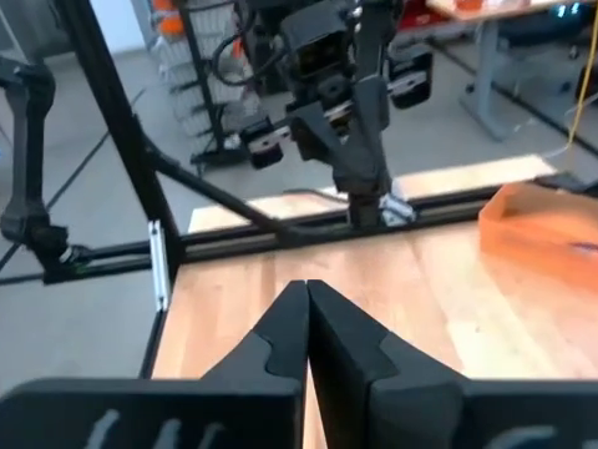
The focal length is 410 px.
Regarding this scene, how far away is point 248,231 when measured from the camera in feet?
2.516

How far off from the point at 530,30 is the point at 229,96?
203.3 centimetres

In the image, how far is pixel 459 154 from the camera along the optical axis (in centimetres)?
253.7

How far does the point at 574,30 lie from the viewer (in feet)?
9.240

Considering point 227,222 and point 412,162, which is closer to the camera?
point 227,222

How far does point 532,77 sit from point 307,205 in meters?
3.151

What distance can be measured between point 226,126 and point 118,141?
7.296 ft

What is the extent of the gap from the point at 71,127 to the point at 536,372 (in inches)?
181.23

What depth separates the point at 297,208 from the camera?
82.5cm

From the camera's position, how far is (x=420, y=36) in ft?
13.514

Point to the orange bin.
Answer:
[556,231]

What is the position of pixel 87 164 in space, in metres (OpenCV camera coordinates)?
(-1.788, -0.512, 3.263)

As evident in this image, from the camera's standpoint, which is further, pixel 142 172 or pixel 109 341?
pixel 109 341

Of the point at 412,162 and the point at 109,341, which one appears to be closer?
the point at 109,341

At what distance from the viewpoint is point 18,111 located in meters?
0.619

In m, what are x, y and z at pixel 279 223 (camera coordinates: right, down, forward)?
(-0.036, -0.001, 0.718)

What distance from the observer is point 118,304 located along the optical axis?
1842 millimetres

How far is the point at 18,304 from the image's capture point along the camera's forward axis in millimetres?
1940
